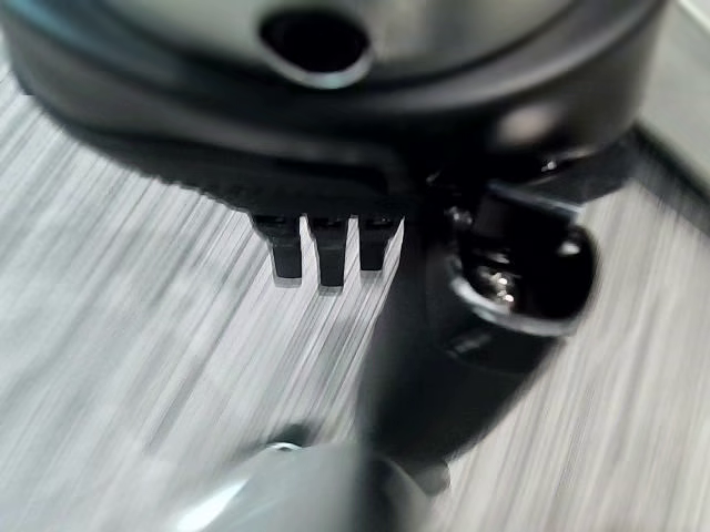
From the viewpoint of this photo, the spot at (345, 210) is 3in away.
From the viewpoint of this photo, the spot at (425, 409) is 3in away.
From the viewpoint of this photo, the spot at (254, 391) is 21in away.
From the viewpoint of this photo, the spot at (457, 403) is 3in away.
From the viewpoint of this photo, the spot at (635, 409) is 26in away.
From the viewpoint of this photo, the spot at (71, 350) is 19in away.
